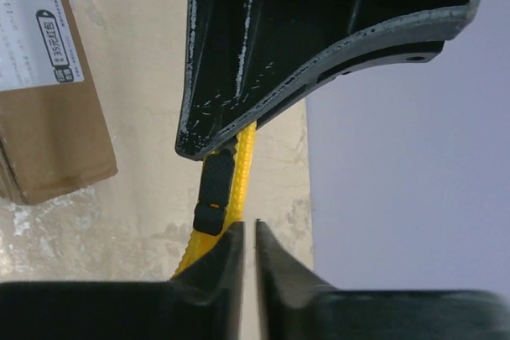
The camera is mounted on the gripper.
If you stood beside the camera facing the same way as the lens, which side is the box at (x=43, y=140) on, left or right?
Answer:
Left.
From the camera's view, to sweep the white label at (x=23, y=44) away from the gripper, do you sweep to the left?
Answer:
Yes.
